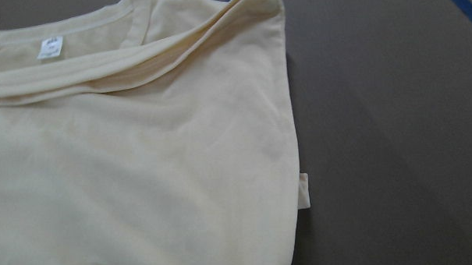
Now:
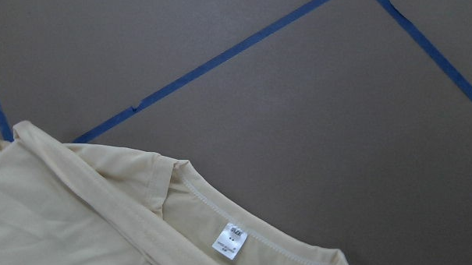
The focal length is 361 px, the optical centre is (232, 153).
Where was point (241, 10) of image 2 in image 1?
out of view
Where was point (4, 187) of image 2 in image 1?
out of view
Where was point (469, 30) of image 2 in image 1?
out of view
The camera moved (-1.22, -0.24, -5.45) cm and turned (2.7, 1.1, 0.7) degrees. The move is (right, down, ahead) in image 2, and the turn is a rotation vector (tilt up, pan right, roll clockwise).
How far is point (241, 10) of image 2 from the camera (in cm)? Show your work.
Same point in image 1: out of view, so can't triangulate
Estimated depth ≈ 37.8 cm
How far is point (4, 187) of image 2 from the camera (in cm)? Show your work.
Same point in image 1: out of view, so can't triangulate
Estimated depth ≈ 34.2 cm
